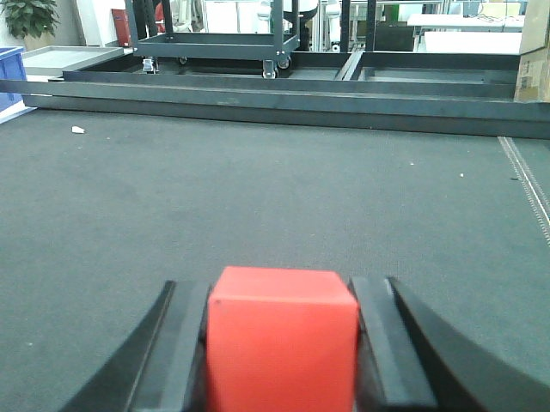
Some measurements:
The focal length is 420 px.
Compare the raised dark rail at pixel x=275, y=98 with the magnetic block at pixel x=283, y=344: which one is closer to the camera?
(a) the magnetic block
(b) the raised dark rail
a
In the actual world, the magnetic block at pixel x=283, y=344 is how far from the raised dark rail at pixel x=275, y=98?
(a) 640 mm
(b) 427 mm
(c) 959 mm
c
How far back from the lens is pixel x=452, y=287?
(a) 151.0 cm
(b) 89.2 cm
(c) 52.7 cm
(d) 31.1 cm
c
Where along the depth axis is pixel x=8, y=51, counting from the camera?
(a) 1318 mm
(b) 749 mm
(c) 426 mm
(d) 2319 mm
a
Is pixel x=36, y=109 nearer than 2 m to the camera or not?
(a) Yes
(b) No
a
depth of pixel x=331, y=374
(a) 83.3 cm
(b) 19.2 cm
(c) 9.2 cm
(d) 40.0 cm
c
